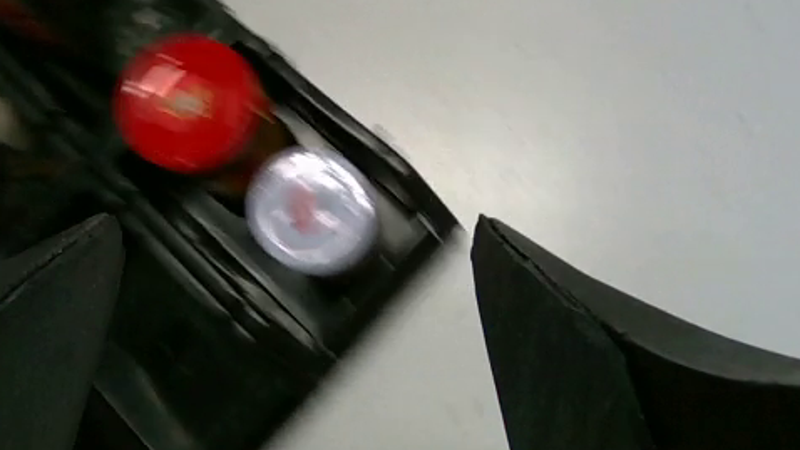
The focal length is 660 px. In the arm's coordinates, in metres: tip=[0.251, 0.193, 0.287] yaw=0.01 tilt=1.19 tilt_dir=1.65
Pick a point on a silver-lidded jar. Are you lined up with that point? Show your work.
Silver-lidded jar: at (310, 201)
Spot straight below the gripper: (388, 310)
Gap right in the picture: about -0.032 m
Gap up in the picture: about 0.048 m
Picture right, in the arm's axes = (cos(yaw), sin(yaw)) = (cos(0.01), sin(0.01)) = (1.000, 0.010)
Picture up, in the arm's axes = (-sin(yaw), cos(yaw)) = (-0.010, 1.000)
Move = gap right * picture right + gap up * picture up = -0.032 * (1.000, 0.010) + 0.048 * (-0.010, 1.000) = (-0.032, 0.048) m
Target = tip + move = (0.251, 0.193) + (-0.032, 0.048) = (0.219, 0.241) m
Distance to move = sqrt((-0.032)^2 + 0.048^2) = 0.058 m
Lined up (within 0.02 m)? 0.058 >= 0.02, so no
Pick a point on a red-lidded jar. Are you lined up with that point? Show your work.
Red-lidded jar: at (194, 116)
Spot straight below the gripper: (388, 310)
Gap right in the picture: about -0.078 m
Gap up in the picture: about 0.081 m
Picture right, in the arm's axes = (cos(yaw), sin(yaw)) = (cos(0.01), sin(0.01)) = (1.000, 0.010)
Picture up, in the arm's axes = (-sin(yaw), cos(yaw)) = (-0.010, 1.000)
Move = gap right * picture right + gap up * picture up = -0.078 * (1.000, 0.010) + 0.081 * (-0.010, 1.000) = (-0.079, 0.080) m
Target = tip + move = (0.251, 0.193) + (-0.079, 0.080) = (0.172, 0.273) m
Distance to move = sqrt((-0.079)^2 + 0.080^2) = 0.112 m
Lined up (within 0.02 m)? 0.112 >= 0.02, so no
